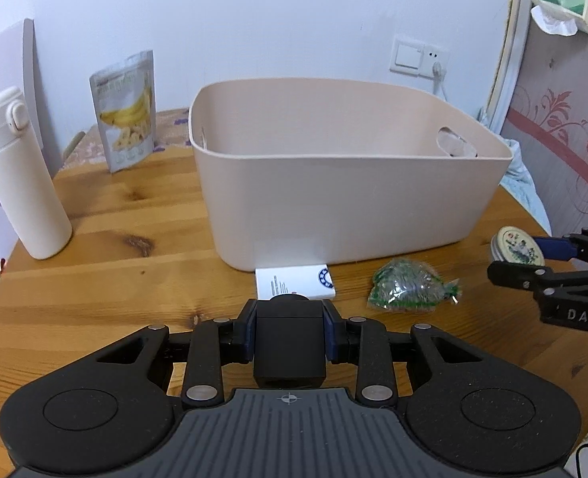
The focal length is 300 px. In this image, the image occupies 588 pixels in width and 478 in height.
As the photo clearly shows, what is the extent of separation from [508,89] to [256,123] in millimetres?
815

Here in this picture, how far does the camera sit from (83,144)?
1.443ft

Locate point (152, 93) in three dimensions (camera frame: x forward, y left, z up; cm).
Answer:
(37.6, 21.5, 22.2)

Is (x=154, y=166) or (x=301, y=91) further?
(x=154, y=166)

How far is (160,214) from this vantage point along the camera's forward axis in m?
0.31

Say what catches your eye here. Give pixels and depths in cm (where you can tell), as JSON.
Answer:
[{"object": "banana-chip pouch", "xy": [125, 111], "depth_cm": 33.2}, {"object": "round wooden table", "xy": [111, 276], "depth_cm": 24.0}, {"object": "white thermos bottle", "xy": [19, 173]}, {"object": "beige plastic bin", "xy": [342, 197], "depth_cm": 19.4}, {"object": "white card box", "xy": [294, 287]}, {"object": "black box", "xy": [289, 340], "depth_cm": 11.9}]

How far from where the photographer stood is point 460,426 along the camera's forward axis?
1.76 inches

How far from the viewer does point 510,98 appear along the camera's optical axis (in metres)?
0.64

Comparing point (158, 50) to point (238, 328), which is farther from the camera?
point (158, 50)

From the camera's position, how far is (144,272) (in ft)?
0.81

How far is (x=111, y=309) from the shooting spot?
0.706 feet

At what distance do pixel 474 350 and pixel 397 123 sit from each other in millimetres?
373

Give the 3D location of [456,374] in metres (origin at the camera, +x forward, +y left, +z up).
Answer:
(0.062, -0.042, -0.035)

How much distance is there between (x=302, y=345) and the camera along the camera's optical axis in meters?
0.12

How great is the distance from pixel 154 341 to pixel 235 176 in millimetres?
112

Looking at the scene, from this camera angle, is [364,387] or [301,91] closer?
[364,387]

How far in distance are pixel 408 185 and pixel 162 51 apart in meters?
0.54

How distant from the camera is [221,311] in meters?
0.23
